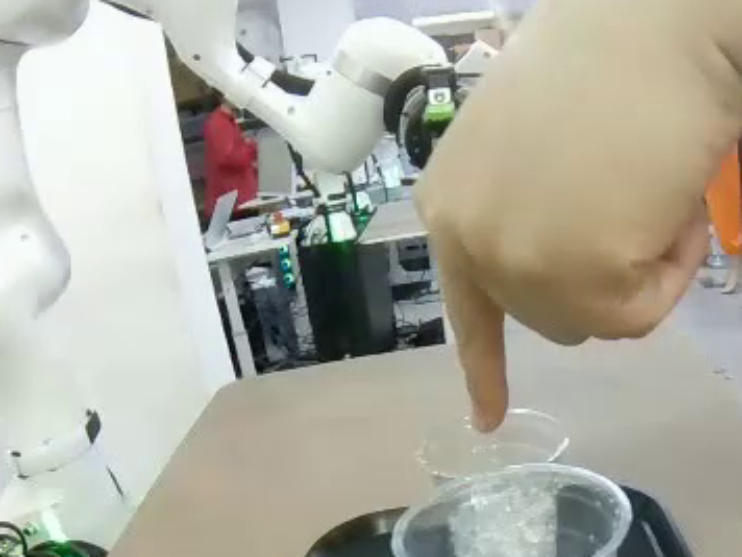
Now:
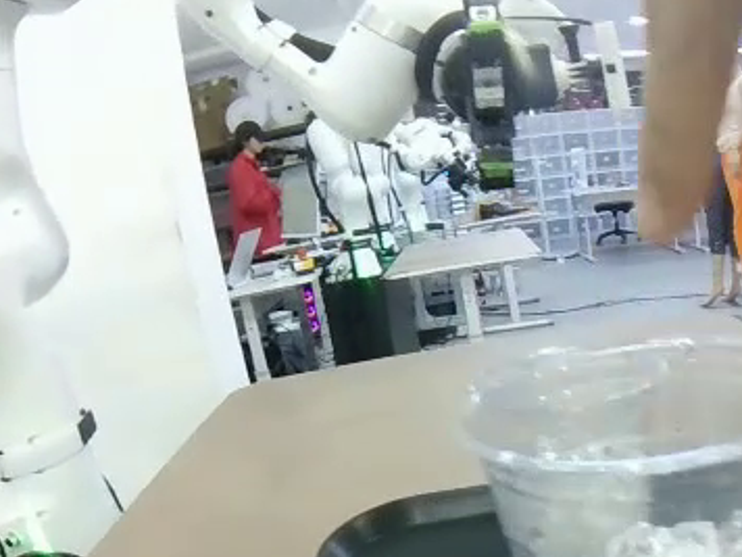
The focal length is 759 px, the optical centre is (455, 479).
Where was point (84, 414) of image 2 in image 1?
[90, 415]
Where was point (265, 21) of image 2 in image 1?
[248, 61]
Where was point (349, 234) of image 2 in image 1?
[324, 198]
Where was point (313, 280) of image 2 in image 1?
[289, 243]
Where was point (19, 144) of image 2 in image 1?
[26, 177]
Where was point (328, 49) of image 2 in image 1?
[307, 84]
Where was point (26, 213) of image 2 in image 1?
[32, 237]
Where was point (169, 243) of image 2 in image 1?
[152, 221]
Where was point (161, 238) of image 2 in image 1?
[144, 217]
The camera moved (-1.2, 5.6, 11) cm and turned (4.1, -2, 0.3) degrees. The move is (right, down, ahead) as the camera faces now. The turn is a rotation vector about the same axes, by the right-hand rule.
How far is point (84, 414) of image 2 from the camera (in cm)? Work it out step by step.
Same point in image 1: (90, 415)
Lens distortion: too large to triangulate
Depth by eye ≈ 75.7 cm
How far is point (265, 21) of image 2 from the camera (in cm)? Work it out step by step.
Same point in image 1: (248, 61)
Lens distortion: too large to triangulate
Depth by eye ≈ 63.2 cm
